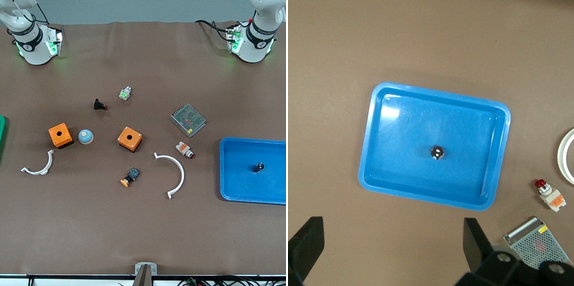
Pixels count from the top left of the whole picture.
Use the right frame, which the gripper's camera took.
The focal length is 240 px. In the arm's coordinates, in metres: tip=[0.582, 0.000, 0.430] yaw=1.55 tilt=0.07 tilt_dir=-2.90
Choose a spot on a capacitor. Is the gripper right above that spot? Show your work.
Capacitor: pixel (437, 152)
Spot straight below the gripper: (407, 162)
Gap right in the picture: about 0.069 m
Gap up in the picture: about 0.027 m
Picture right, in the arm's axes = (cos(yaw), sin(yaw)) = (cos(1.55), sin(1.55)) = (0.021, 1.000)
Picture up, in the arm's axes = (-sin(yaw), cos(yaw)) = (-1.000, 0.021)
Move = gap right * picture right + gap up * picture up = 0.069 * (0.021, 1.000) + 0.027 * (-1.000, 0.021) = (-0.026, 0.070) m
Target = tip + move = (0.582, 0.000) + (-0.026, 0.070) = (0.556, 0.070) m
Distance to move = sqrt((-0.026)^2 + 0.070^2) = 0.075 m
Lined up (within 0.02 m)? 0.075 >= 0.02, so no
